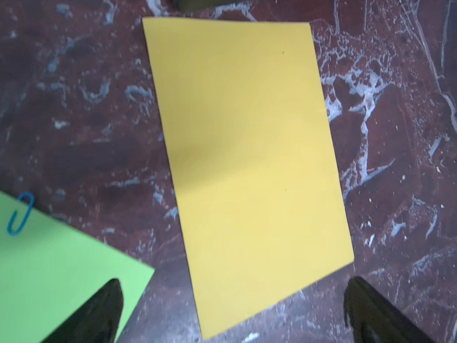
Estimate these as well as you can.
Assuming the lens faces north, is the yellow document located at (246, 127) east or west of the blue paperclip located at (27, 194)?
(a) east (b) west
(a) east
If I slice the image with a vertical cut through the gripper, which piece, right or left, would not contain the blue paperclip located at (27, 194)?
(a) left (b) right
(b) right
